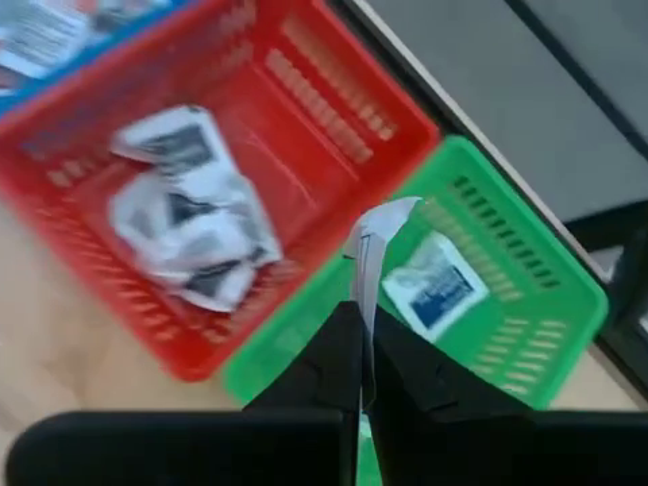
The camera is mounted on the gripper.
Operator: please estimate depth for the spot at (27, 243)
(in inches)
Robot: Close to 7.5 in.
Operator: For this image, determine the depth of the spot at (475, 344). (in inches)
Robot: Depth: 9.6 in.
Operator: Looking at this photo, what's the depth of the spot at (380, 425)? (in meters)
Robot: About 0.084 m.
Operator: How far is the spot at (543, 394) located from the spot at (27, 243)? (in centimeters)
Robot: I get 23.9 cm.
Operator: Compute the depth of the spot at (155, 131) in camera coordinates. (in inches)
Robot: About 8.0 in.
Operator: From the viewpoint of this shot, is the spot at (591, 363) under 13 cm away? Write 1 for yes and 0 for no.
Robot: 0
